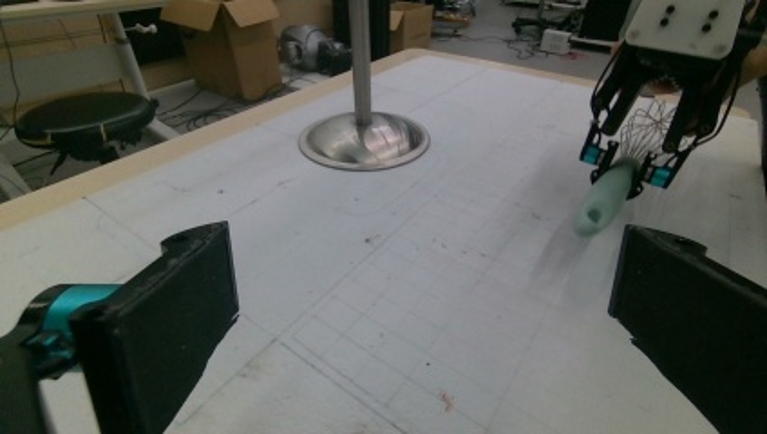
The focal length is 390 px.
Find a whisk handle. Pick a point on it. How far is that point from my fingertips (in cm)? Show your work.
Where the fingertips would meet: at (417, 243), depth: about 11.4 cm
Whisk handle: at (605, 194), depth: about 27.1 cm
Forward = object depth - fingertip depth = 27.1 - 11.4 = 15.7 cm
Right of the fingertips: about 14.4 cm
Down from the fingertips: about -2.3 cm
Distance = sqrt(forward^2 + right^2 + down^2) = sqrt(15.7^2 + 14.4^2 + (-2.3)^2) = 21.4 cm
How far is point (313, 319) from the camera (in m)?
0.251
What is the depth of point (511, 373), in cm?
22.1
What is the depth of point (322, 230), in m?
0.322
